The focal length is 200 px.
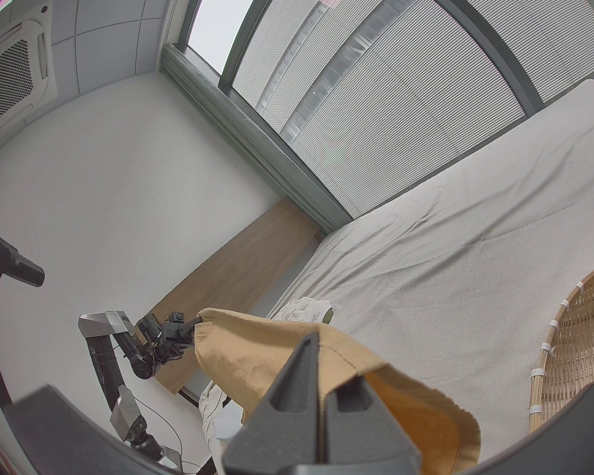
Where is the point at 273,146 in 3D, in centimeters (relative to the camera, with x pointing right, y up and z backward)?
(-18.2, 67.9, -140.2)

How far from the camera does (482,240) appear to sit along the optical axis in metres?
0.333

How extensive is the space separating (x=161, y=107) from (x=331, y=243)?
188.7cm

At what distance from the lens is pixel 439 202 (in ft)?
2.044

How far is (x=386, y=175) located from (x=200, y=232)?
4.195 ft

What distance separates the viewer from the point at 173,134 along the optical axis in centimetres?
138.0

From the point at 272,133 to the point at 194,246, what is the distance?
40.89 inches

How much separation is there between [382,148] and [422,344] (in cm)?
113.5

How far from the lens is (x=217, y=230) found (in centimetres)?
131.9

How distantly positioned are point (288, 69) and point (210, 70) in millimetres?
929

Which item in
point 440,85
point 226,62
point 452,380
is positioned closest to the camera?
point 452,380

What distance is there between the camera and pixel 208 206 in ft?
4.417

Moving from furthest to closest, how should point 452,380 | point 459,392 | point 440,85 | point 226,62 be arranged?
point 226,62 → point 440,85 → point 452,380 → point 459,392

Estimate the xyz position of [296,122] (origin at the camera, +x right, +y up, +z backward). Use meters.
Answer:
(-0.021, 0.852, -1.347)

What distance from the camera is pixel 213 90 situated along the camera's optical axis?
1334mm

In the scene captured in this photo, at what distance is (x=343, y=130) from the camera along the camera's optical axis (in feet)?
3.840

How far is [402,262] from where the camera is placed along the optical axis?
1.793 ft

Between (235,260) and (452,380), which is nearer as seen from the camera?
(452,380)

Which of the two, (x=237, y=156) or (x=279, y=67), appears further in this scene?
(x=237, y=156)

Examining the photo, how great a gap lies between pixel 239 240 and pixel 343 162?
2.928 feet

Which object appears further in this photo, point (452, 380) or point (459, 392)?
point (452, 380)

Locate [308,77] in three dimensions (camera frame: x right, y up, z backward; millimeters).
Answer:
(49, 1046, -1073)

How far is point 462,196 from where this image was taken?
1.711 ft
